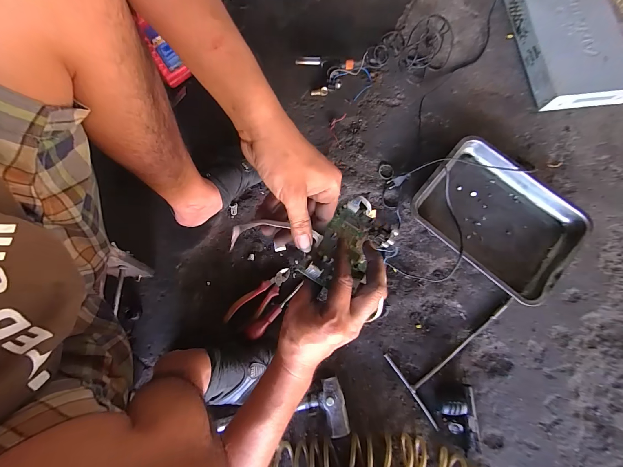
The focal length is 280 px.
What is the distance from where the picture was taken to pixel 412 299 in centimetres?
64.3

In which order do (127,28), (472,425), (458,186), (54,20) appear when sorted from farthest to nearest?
(458,186) > (472,425) > (127,28) > (54,20)

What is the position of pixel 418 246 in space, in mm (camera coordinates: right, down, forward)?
(255, 31, 666)

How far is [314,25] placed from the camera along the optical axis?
794 mm

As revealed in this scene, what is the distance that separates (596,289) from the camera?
639mm

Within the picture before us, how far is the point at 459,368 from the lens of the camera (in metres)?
0.603

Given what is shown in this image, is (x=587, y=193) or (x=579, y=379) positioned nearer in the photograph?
(x=579, y=379)

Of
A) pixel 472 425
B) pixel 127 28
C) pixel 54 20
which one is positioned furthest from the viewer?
pixel 472 425

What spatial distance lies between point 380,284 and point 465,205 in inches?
19.88

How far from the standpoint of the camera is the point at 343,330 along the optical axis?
0.285m

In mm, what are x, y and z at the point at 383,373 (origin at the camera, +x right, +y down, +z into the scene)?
(155, 303, 601)

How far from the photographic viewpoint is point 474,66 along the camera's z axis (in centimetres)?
74.9

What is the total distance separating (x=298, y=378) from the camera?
32.1cm

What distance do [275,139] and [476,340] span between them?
630mm

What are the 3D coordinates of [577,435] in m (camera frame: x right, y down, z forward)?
(0.547, 0.415, 0.573)

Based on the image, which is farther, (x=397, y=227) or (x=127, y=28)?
(x=397, y=227)

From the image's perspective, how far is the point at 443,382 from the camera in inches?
23.34

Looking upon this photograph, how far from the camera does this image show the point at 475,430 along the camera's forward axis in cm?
55.8

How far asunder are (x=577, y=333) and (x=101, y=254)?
93.6 centimetres

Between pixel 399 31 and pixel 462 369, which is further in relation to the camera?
pixel 399 31

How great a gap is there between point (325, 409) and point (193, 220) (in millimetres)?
472

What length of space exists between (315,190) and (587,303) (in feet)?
2.415

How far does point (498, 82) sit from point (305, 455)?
39.49 inches
